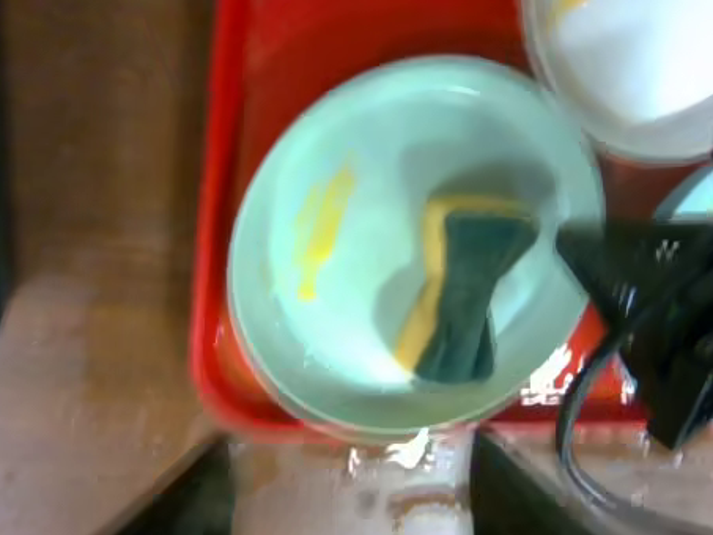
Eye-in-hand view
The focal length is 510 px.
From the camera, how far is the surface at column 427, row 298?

Approx. 26.4 cm.

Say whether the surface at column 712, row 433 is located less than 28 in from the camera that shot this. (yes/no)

Yes.

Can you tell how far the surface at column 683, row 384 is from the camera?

Approx. 19.3 cm.

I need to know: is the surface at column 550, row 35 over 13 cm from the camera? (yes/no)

Yes.

